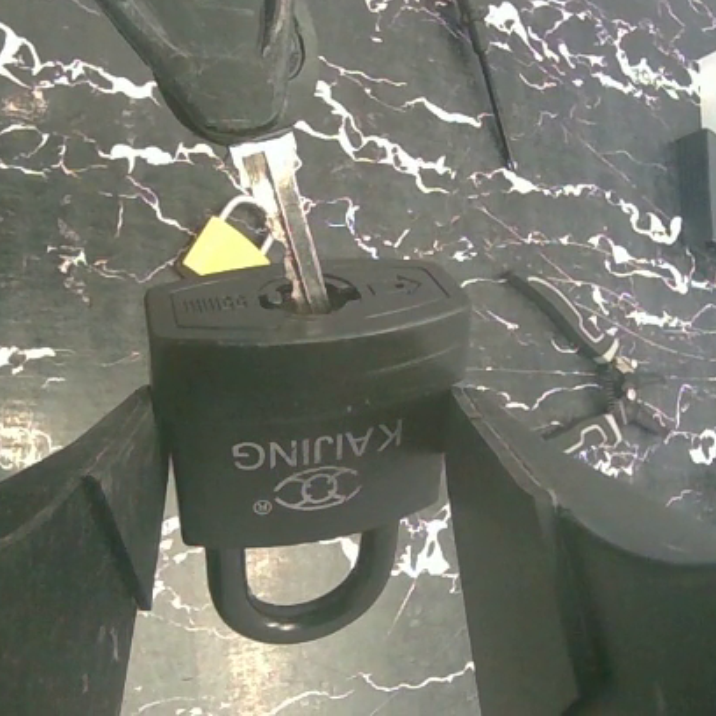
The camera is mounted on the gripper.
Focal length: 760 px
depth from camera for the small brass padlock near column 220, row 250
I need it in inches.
roughly 13.8 inches
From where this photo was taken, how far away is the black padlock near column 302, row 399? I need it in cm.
roughly 12.5 centimeters
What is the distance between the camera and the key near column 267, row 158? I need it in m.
roughly 0.124 meters
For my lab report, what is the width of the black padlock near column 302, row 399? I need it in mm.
roughly 47 millimeters
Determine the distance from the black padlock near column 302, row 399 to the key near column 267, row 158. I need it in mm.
roughly 40 millimeters
